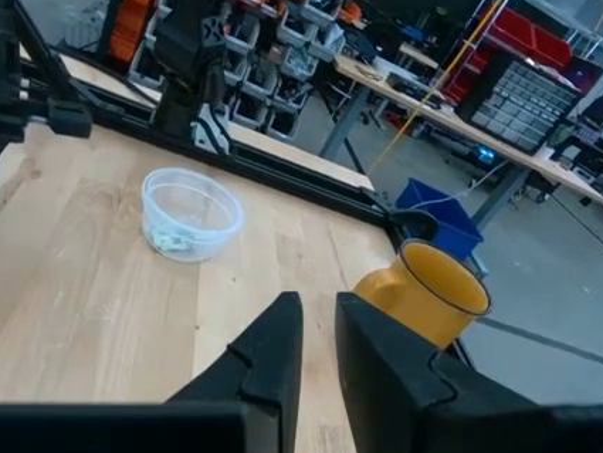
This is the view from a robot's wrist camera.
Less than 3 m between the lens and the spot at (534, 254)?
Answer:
no
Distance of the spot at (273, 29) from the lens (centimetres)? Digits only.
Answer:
208.3
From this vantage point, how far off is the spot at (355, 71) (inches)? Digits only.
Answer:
86.3
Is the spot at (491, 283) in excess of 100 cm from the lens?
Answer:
yes
